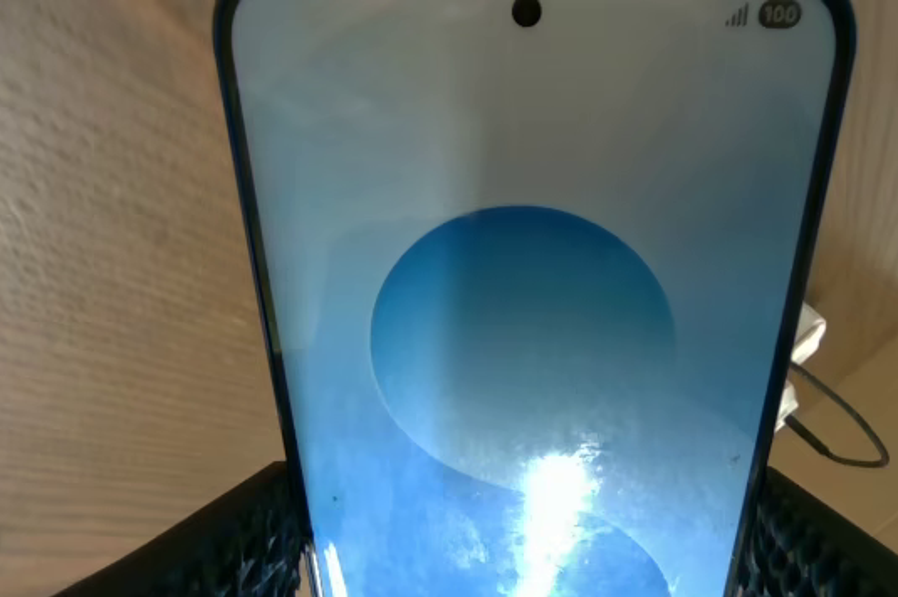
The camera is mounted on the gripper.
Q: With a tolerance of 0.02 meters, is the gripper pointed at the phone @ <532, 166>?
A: no
